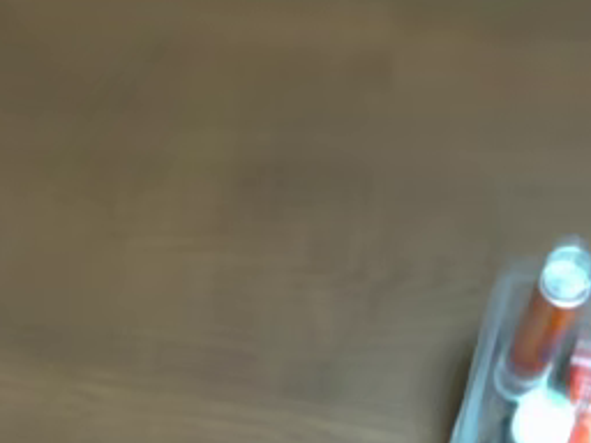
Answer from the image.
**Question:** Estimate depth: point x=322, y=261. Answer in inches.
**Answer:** 21.9 inches.

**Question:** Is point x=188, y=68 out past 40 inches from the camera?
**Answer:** No

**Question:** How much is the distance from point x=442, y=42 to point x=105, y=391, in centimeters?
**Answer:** The distance is about 40.6 centimeters.

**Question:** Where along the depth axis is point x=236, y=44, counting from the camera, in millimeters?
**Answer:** Close to 684 millimeters.

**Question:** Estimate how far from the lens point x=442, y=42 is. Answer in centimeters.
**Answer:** About 66.8 centimeters.

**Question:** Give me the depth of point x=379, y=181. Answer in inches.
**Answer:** 23.3 inches, roughly.

